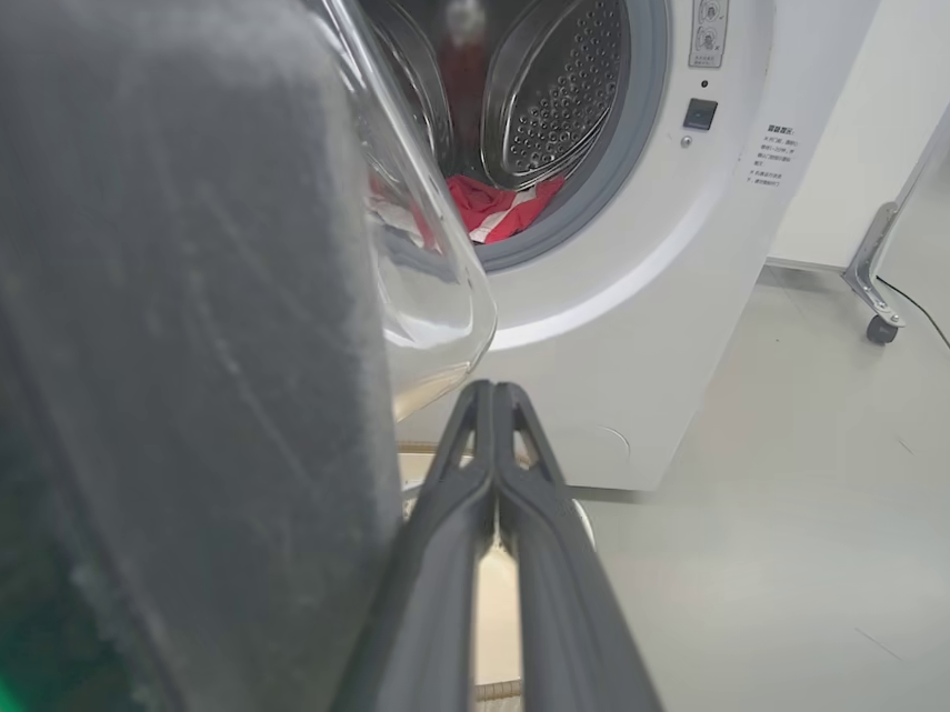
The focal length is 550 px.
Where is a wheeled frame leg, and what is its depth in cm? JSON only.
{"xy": [887, 321], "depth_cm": 97.1}
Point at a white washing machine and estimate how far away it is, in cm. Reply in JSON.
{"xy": [521, 30], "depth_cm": 59.5}
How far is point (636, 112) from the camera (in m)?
0.382
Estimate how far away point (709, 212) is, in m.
0.410
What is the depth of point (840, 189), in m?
0.983
